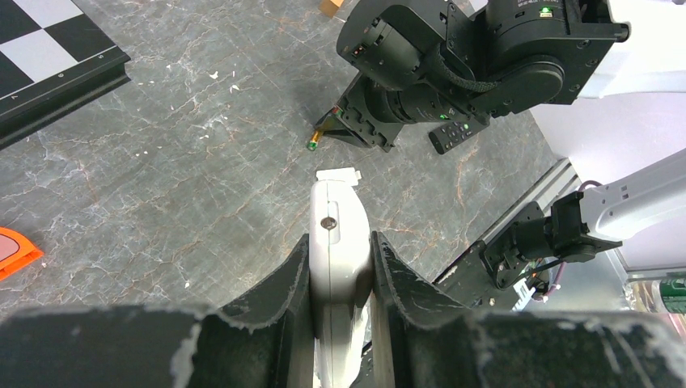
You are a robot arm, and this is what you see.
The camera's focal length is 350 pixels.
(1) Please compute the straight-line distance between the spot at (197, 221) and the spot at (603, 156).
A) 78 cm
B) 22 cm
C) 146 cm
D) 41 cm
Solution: A)
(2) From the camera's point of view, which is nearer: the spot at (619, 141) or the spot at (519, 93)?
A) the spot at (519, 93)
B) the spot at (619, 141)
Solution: A)
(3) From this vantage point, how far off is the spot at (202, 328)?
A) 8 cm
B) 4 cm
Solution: B)
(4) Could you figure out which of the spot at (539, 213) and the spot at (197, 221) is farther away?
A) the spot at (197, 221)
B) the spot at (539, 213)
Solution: B)
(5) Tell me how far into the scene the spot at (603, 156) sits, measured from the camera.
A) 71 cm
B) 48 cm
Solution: A)
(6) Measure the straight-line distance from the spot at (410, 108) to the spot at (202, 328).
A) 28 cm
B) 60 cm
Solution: A)
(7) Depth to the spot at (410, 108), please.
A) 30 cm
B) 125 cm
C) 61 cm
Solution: A)
